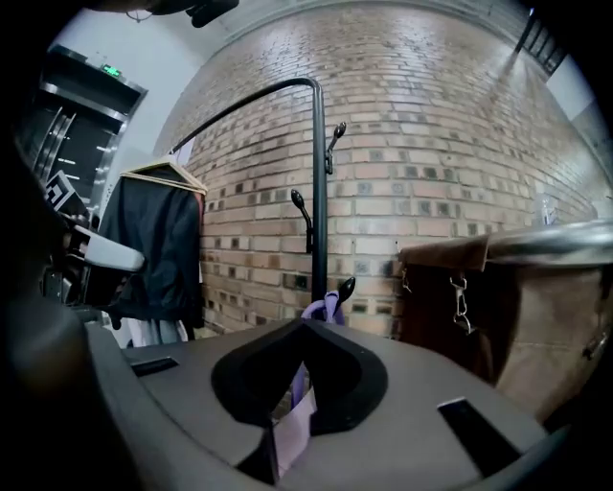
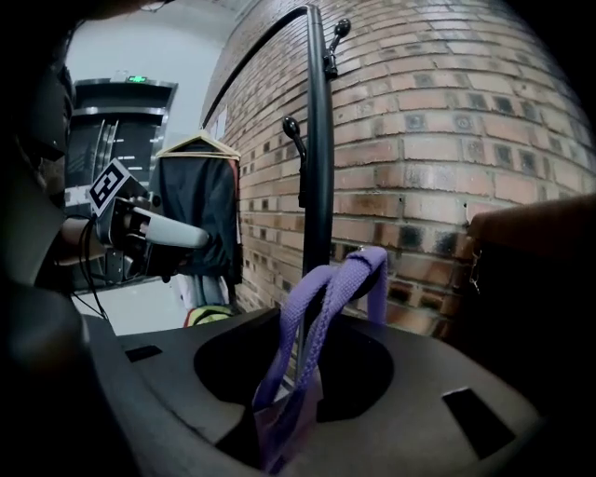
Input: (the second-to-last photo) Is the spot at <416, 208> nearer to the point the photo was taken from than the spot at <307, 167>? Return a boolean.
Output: True
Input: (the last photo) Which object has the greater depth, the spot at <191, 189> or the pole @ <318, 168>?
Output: The spot at <191, 189>.
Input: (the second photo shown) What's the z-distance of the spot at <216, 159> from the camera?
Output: 623 mm.
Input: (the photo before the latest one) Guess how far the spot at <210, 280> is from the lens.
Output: 622 mm.
